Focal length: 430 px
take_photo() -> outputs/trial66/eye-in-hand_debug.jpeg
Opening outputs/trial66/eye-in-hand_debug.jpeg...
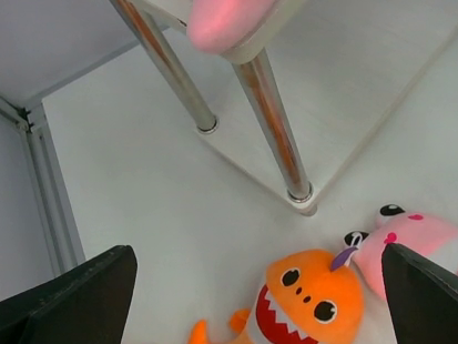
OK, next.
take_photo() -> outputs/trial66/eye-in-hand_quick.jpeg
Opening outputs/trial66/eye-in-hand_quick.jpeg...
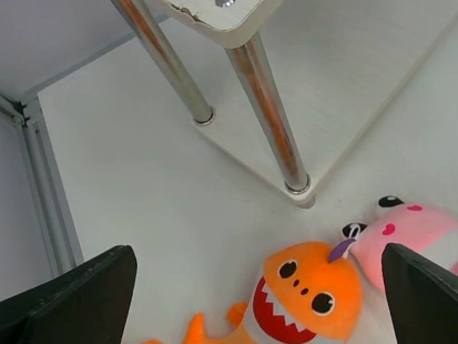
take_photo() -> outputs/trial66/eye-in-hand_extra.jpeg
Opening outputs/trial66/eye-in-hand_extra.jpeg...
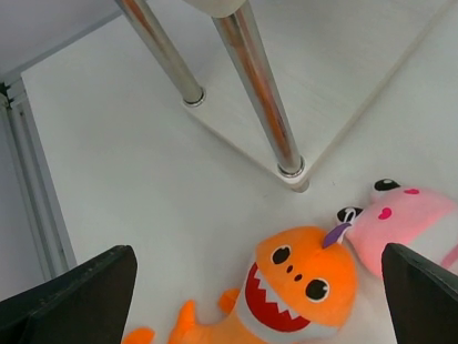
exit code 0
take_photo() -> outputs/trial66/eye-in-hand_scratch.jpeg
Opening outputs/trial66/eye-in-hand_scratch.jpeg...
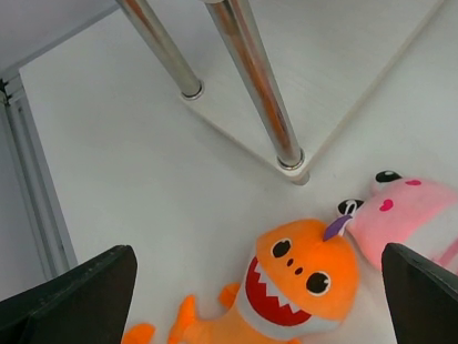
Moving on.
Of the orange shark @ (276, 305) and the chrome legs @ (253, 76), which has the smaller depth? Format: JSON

{"answer": "chrome legs"}

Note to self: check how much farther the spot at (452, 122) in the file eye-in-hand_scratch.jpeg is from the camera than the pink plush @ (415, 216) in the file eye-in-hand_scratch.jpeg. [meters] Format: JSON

{"answer_m": 0.103}

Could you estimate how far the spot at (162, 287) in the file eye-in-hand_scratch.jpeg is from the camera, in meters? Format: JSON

{"answer_m": 0.536}

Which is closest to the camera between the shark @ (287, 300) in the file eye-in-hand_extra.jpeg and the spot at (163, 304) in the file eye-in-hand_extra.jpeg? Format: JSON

{"answer": "shark @ (287, 300) in the file eye-in-hand_extra.jpeg"}

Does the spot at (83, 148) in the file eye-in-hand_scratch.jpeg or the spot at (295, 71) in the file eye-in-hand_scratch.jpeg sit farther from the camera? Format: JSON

{"answer": "spot at (83, 148) in the file eye-in-hand_scratch.jpeg"}

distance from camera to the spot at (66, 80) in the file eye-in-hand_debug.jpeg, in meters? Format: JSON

{"answer_m": 0.789}

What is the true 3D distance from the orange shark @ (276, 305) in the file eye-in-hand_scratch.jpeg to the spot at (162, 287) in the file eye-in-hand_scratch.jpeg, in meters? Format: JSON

{"answer_m": 0.183}

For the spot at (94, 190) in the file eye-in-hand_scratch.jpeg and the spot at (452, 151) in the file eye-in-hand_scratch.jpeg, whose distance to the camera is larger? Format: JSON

{"answer": "spot at (94, 190) in the file eye-in-hand_scratch.jpeg"}

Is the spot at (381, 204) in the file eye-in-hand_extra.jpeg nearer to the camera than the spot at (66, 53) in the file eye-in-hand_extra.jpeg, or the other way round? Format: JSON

{"answer": "spot at (381, 204) in the file eye-in-hand_extra.jpeg"}

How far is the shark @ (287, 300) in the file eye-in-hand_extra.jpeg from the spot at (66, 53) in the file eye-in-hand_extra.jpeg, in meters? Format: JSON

{"answer_m": 0.555}

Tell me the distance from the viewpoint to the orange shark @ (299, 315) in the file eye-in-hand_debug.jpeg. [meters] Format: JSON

{"answer_m": 0.422}

